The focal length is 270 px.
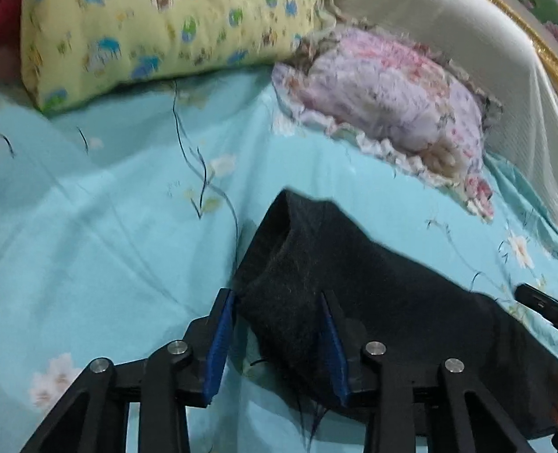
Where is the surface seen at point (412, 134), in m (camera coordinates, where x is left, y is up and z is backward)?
(-0.212, 0.145, -0.375)

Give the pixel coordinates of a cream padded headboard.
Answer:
(480, 42)

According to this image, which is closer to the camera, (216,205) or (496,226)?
(216,205)

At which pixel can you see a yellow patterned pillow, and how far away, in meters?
[159,7], 0.162 meters

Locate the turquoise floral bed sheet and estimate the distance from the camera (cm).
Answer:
(85,213), 14.2 cm

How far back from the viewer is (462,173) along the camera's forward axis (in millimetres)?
394

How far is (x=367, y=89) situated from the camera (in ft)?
1.18

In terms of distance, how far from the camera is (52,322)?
0.348ft

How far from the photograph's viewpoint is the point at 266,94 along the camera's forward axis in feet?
1.03

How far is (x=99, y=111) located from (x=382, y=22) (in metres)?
0.52

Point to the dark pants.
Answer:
(370, 279)

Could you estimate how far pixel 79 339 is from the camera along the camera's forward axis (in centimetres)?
11.1

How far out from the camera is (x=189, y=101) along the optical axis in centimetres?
27.6

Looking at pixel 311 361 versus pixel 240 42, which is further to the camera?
pixel 240 42

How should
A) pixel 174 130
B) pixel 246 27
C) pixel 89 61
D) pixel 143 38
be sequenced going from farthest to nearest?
pixel 246 27
pixel 174 130
pixel 143 38
pixel 89 61

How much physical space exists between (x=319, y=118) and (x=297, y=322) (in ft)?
1.01

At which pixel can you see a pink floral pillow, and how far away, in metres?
(388, 94), 0.361 metres

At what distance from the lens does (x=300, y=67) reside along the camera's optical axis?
387 mm

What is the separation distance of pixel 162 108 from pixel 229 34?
12.0 cm

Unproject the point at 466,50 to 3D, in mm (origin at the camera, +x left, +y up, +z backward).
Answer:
(-383, 357, -360)

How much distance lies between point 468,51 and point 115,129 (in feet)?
2.02

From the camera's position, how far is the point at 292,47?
14.03 inches
